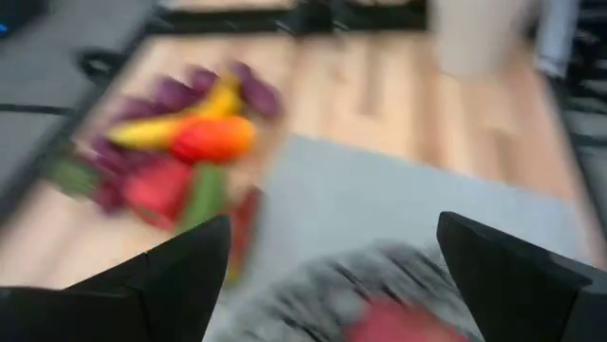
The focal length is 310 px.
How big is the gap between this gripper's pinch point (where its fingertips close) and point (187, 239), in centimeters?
5.0

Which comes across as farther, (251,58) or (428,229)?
(251,58)

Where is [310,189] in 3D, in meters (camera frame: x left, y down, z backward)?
(-0.006, 0.020, -0.392)

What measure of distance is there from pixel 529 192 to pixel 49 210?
2.043 feet

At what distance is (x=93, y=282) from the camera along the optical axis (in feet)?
0.203

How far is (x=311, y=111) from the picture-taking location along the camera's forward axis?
47.1 cm

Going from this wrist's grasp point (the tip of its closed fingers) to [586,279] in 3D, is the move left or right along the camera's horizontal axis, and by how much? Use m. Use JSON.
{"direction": "right", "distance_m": 0.046}

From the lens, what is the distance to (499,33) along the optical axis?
39.1 cm

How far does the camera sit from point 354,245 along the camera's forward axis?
34.4 cm

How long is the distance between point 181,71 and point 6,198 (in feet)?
1.073

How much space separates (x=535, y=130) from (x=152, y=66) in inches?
25.56

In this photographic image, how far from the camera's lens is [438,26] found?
0.438m

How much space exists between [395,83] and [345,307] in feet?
1.209

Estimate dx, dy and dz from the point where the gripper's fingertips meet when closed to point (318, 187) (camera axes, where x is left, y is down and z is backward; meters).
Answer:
(-0.005, -0.002, -0.283)

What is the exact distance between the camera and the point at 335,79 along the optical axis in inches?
19.93

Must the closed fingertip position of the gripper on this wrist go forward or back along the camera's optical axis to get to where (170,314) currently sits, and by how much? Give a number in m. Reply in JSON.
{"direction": "back", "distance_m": 0.041}

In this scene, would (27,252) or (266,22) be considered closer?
(27,252)

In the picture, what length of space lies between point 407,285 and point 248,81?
0.344 meters

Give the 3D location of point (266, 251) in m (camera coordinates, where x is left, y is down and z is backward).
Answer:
(0.046, 0.089, -0.353)

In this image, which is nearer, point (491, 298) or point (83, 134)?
point (491, 298)

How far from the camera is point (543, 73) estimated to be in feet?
1.503

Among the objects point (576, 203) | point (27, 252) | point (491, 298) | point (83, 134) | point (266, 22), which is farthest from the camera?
point (266, 22)

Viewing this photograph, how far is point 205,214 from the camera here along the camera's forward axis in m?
0.357

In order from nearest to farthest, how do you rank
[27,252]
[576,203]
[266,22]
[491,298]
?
1. [491,298]
2. [576,203]
3. [27,252]
4. [266,22]

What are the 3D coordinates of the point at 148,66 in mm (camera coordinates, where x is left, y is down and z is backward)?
(309, -211, -597)

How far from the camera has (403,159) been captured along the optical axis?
0.401 metres

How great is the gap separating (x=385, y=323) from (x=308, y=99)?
1.176 ft
